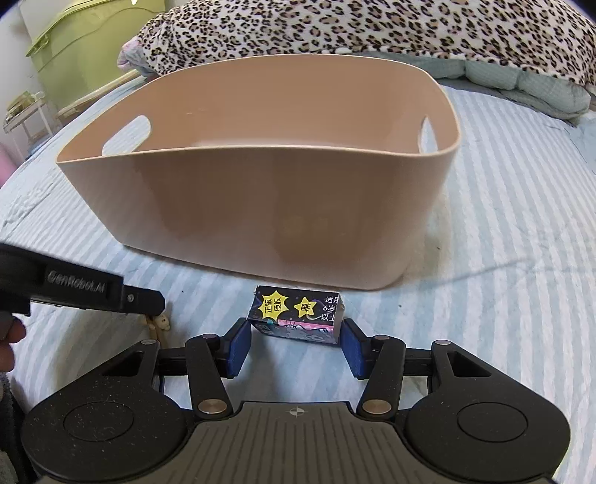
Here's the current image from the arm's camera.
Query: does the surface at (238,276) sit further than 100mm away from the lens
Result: Yes
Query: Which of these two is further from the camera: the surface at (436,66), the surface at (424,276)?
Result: That would be the surface at (436,66).
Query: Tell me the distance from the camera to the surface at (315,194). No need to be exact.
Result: Depth: 116mm.
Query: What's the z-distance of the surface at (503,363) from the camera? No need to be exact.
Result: Approximately 135mm.
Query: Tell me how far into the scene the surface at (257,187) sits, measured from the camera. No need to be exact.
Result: About 119mm.
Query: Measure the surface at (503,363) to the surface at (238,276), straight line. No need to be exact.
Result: I'd say 197mm.
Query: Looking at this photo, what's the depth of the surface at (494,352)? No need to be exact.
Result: 142mm from the camera.
